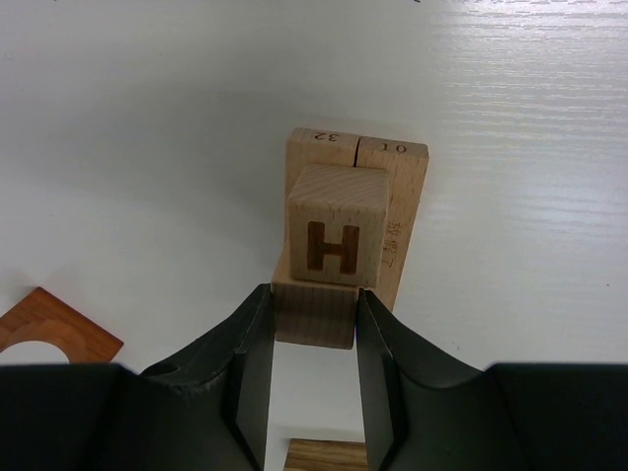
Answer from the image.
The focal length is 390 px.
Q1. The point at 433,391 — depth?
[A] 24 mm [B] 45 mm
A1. B

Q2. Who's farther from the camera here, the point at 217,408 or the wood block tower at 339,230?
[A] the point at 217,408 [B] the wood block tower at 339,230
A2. B

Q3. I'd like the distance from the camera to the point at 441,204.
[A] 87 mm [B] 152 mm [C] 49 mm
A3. B

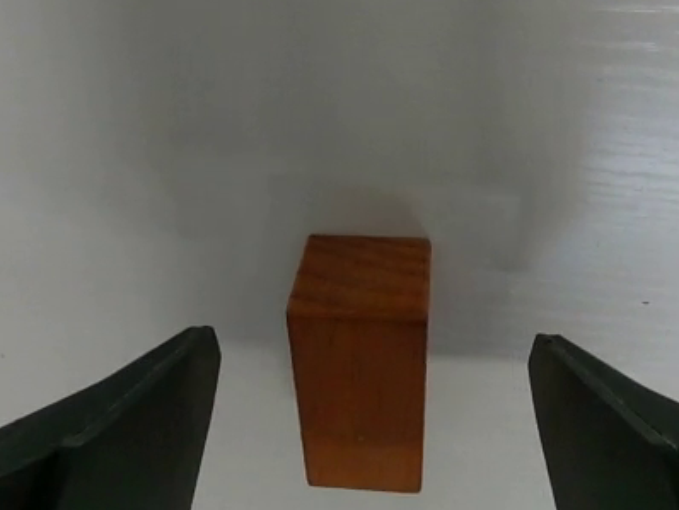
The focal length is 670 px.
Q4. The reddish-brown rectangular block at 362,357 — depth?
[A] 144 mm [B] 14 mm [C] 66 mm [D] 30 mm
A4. A

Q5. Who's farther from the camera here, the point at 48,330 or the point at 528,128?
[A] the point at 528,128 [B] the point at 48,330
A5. B

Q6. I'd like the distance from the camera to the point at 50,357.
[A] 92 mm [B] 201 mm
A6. B

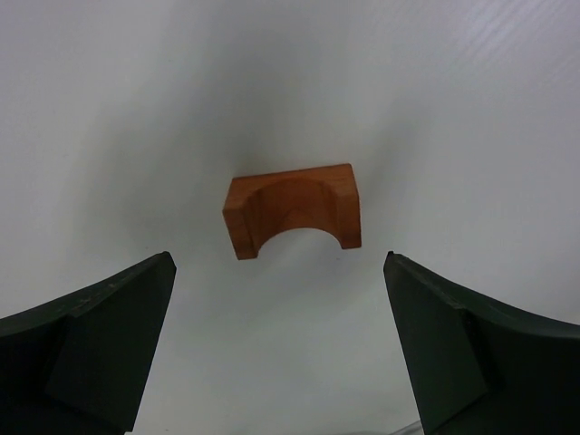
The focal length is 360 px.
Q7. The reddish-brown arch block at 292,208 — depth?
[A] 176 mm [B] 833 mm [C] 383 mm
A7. A

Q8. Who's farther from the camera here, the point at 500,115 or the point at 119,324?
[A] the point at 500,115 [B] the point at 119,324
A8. A

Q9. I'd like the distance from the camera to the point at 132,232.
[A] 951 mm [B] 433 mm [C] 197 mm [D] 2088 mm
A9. C

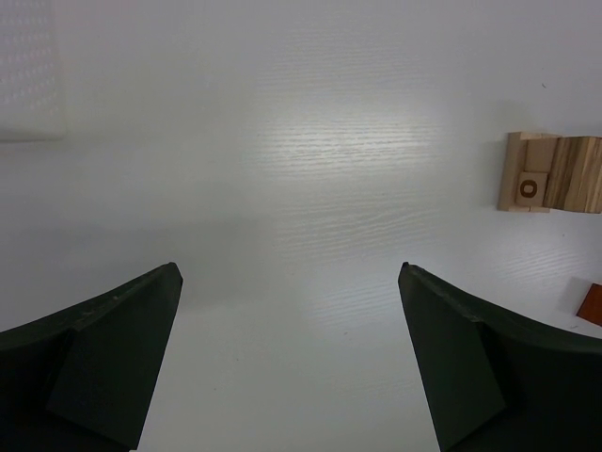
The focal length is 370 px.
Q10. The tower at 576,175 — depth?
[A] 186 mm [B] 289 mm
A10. B

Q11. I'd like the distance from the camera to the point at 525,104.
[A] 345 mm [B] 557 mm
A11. A

